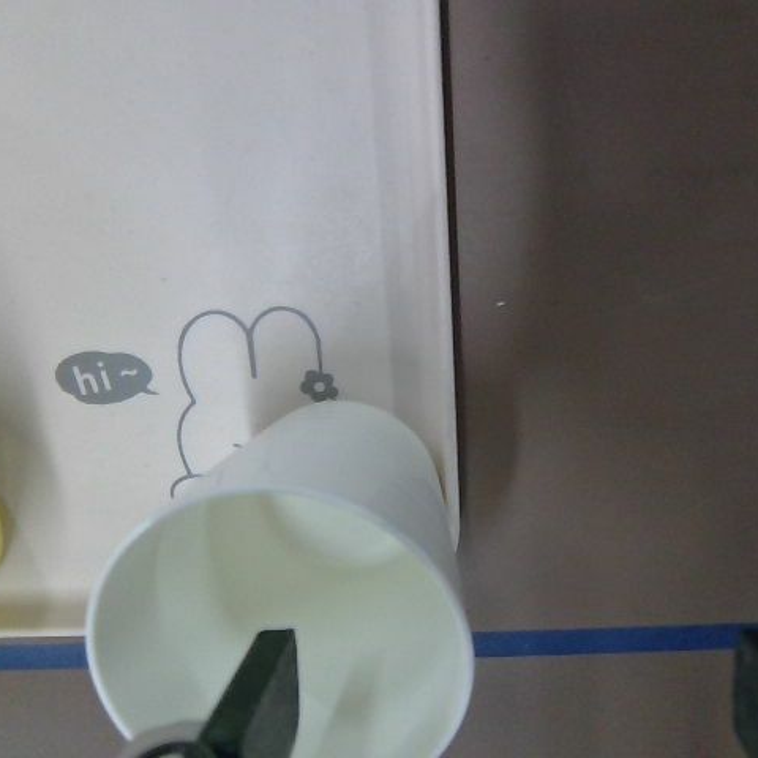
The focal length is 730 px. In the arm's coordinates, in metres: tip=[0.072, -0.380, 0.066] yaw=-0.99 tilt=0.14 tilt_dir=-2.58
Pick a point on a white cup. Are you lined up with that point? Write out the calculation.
White cup: pixel (313, 532)
Where the gripper would land: (508, 508)
Gap right in the image ≈ -0.061 m
Gap up in the image ≈ -0.007 m
Image right, in the arm's axes = (cos(yaw), sin(yaw)) = (cos(-0.99), sin(-0.99)) = (0.549, -0.836)
Image up, in the arm's axes = (-sin(yaw), cos(yaw)) = (0.836, 0.549)
Move = gap right × image right + gap up × image up = -0.061 × (0.549, -0.836) + (-0.007) × (0.836, 0.549) = (-0.039, 0.047) m
Goal = tip + move = (0.072, -0.380) + (-0.039, 0.047) = (0.033, -0.333) m
Distance to move = √((-0.039)² + 0.047²) = 0.061 m
Lined up (within 0.02 m)? 0.061 ≥ 0.02, so no
